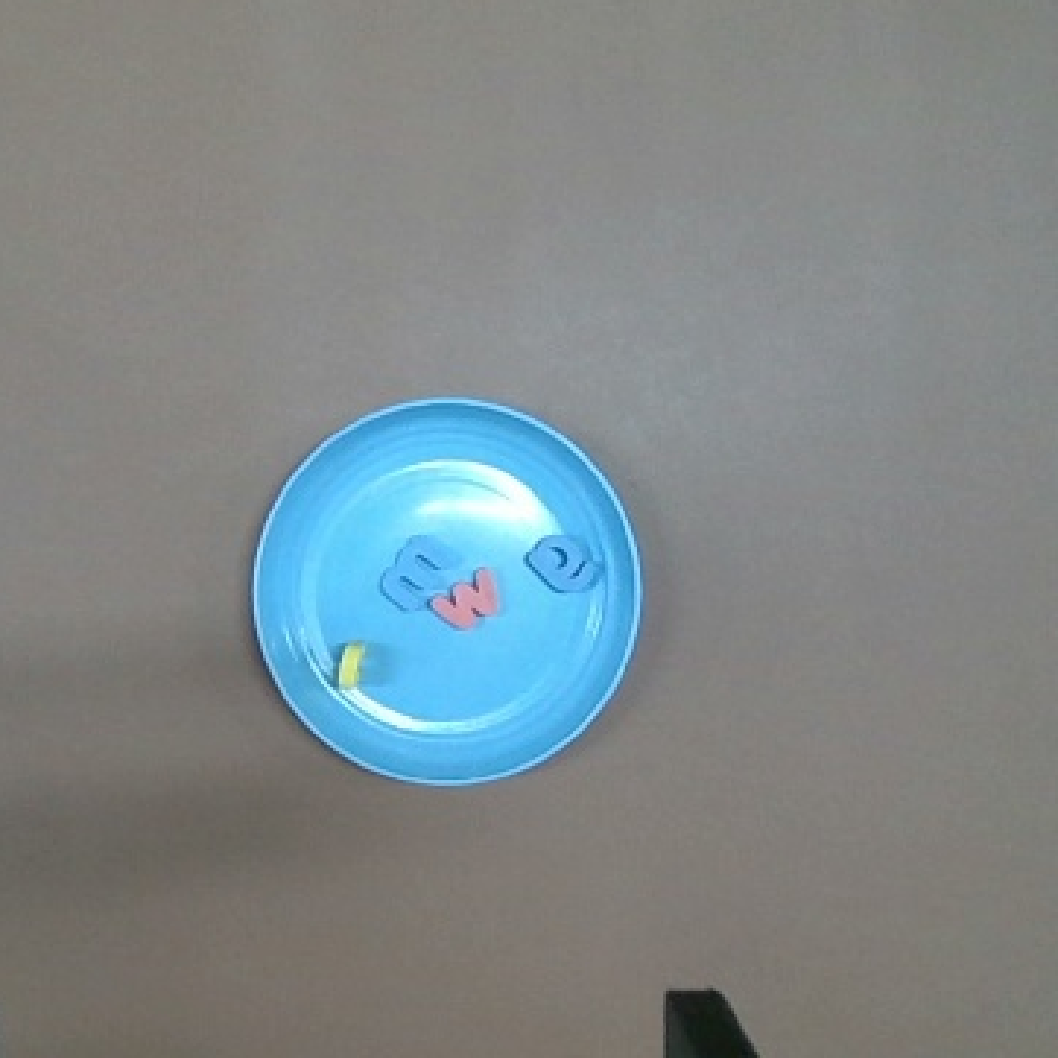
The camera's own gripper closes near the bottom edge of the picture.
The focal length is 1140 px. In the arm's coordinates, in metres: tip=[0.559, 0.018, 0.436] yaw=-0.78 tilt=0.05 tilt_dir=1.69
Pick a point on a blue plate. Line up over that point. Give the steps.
Blue plate: pixel (448, 726)
Spot straight below the gripper: (413, 640)
Offset right in the image ≈ 0.017 m
Offset up in the image ≈ -0.046 m
Image right, in the arm's axes = (cos(yaw), sin(yaw)) = (cos(-0.78), sin(-0.78)) = (0.711, -0.703)
Image up, in the arm's axes = (-sin(yaw), cos(yaw)) = (0.703, 0.711)
Move = offset right × image right + offset up × image up = 0.017 × (0.711, -0.703) + (-0.046) × (0.703, 0.711) = (-0.020, -0.045) m
Target = tip + move = (0.559, 0.018) + (-0.020, -0.045) = (0.539, -0.027) m
Length of the move = √((-0.020)² + (-0.045)²) = 0.049 m
Lined up already (within 0.02 m)? 0.049 ≥ 0.02, so no
